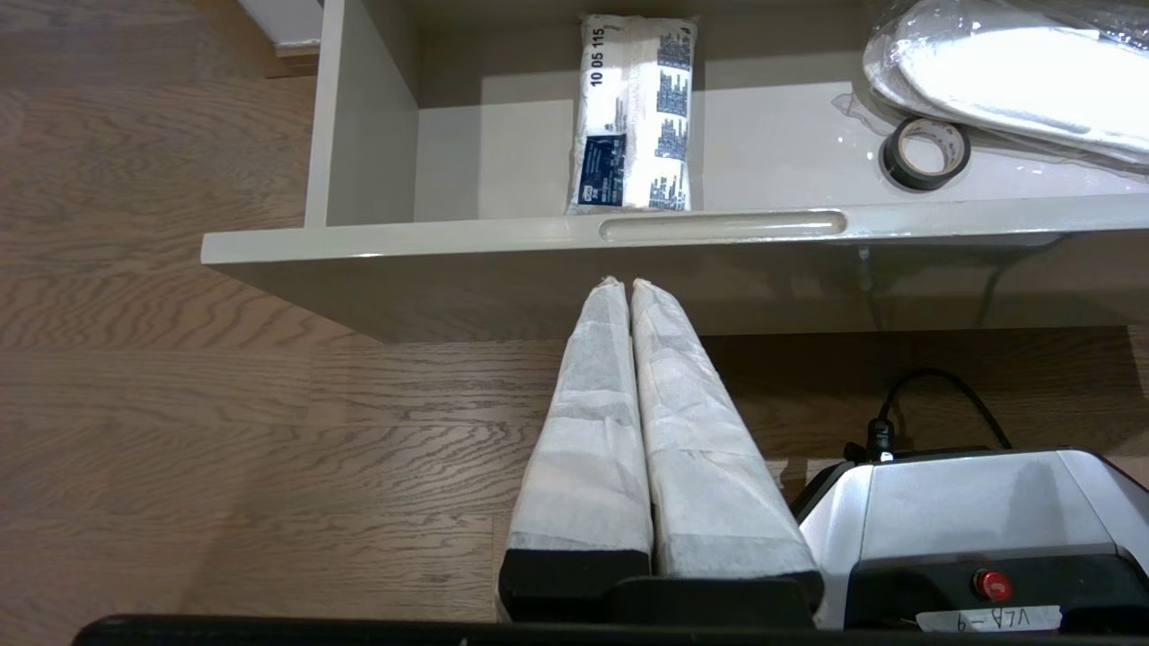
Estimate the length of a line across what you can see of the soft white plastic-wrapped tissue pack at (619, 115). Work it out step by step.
Actual size ≈ 9.7 cm
Endpoints: (579, 114), (689, 118)
Apparent size = √((689 − 579)² + (118 − 114)²) = 110 px
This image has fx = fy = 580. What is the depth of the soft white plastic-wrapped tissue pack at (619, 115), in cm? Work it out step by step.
Depth = focal length × actual size ÷ apparent size = 580 × 9.7 ÷ 110 = 51.1 cm
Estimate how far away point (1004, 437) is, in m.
0.784
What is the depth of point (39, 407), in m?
1.016
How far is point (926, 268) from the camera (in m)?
0.333
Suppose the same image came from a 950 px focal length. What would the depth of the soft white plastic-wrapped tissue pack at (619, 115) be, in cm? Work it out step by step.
Depth = focal length × actual size ÷ apparent size = 950 × 9.7 ÷ 110 = 83.8 cm
